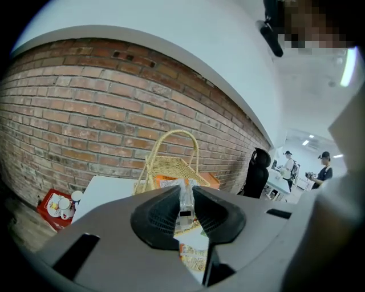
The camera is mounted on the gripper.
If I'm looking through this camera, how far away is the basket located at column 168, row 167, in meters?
roughly 0.336 m
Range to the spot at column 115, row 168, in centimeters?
roughly 38.0 cm
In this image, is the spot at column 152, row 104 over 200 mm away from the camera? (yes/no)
yes
